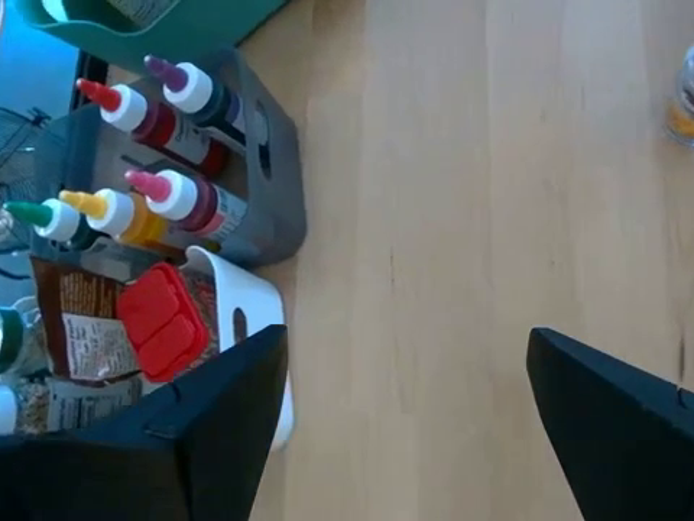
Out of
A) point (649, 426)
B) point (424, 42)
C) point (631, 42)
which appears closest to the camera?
point (649, 426)

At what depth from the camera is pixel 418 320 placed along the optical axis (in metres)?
0.304

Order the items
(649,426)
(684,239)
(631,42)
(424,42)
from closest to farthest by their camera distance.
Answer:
(649,426), (684,239), (631,42), (424,42)

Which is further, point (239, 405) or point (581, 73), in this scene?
point (581, 73)

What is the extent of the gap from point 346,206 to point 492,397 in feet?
0.538

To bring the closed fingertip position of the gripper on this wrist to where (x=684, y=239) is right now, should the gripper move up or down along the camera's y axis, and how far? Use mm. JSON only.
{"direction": "up", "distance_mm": 32}

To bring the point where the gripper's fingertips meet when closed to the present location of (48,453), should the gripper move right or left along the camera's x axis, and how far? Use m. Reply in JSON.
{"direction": "left", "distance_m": 0.038}

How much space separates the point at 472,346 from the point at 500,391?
31 millimetres

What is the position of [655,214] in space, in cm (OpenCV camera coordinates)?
(17.6, -2.6, 25.9)

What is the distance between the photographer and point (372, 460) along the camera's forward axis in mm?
298

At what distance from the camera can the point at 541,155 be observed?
11.51 inches

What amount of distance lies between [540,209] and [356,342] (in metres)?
0.147

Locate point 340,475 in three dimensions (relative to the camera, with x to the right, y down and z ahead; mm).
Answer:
(-4, 141, 305)

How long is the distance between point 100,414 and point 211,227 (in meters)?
0.168

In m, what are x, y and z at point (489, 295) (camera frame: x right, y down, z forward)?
(0.089, 0.022, 0.288)

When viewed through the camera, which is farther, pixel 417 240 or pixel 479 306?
pixel 417 240

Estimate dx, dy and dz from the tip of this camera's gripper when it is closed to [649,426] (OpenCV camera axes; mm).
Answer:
(30, 4, -44)

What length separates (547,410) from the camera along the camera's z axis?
0.094 m

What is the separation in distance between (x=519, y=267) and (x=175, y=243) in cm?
23.3

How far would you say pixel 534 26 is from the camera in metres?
0.311

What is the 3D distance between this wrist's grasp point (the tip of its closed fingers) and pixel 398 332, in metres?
0.202

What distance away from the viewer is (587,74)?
290 millimetres

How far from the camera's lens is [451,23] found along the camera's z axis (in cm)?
33.8

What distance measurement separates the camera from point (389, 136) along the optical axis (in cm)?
34.0

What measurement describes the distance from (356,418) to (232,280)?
0.122 metres

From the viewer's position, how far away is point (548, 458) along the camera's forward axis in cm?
25.7

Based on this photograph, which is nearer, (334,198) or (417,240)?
(417,240)
